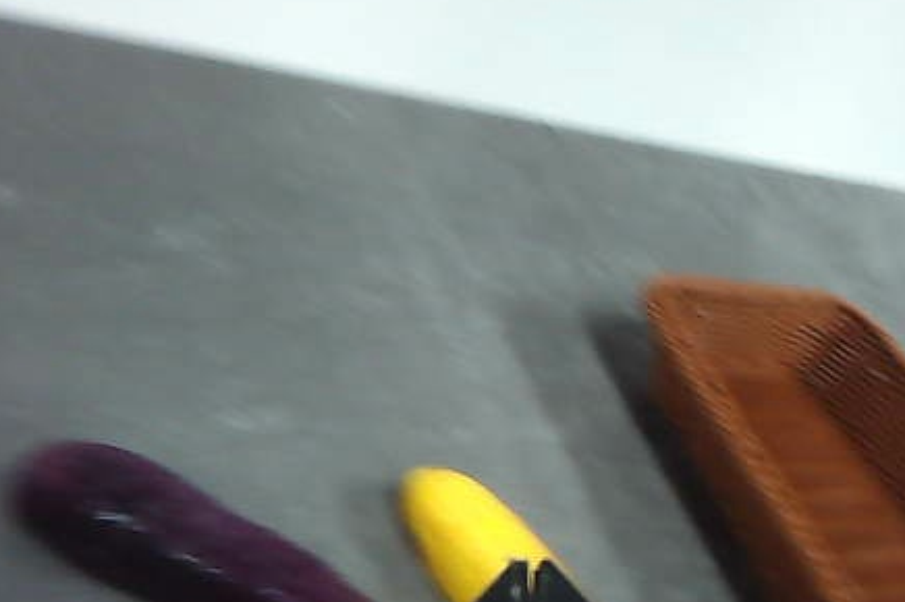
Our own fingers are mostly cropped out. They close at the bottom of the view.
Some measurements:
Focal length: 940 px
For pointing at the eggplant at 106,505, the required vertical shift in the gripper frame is down.
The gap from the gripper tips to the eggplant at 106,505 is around 0.25 m.
